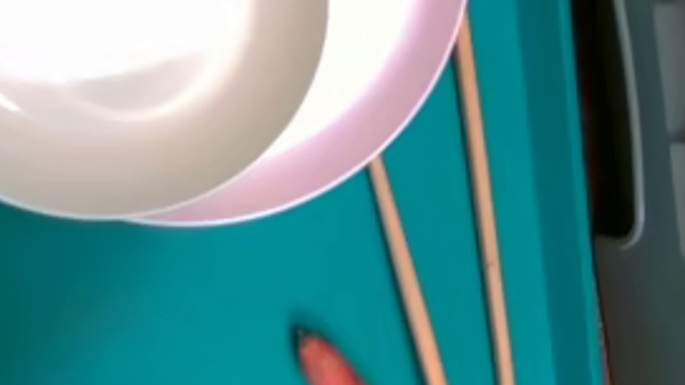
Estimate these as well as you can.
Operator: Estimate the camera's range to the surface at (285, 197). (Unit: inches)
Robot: The range from the camera to the surface at (285, 197) is 10.9 inches.
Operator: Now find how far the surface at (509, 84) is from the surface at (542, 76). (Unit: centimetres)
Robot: A string stretched from the surface at (542, 76) to the surface at (509, 84) would measure 1.3 centimetres.
